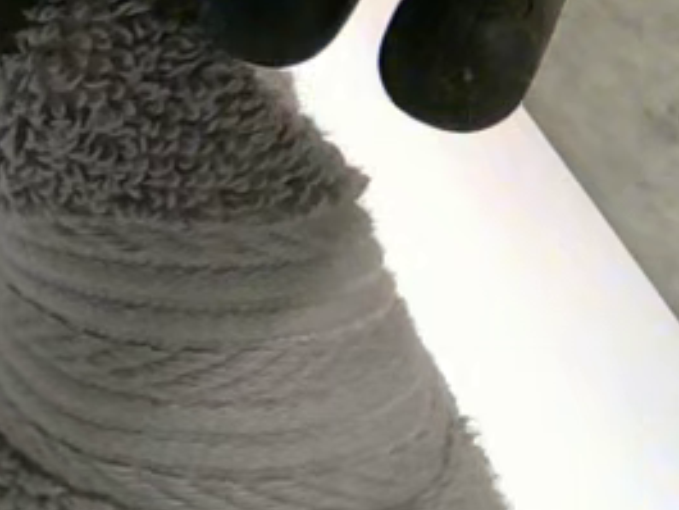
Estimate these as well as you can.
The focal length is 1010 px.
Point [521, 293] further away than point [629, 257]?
No.
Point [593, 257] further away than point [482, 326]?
Yes.
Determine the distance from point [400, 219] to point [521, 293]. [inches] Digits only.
3.3
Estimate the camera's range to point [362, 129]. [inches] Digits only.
22.7
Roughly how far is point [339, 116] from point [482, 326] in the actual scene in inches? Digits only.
5.3
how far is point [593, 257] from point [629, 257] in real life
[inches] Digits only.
1.7
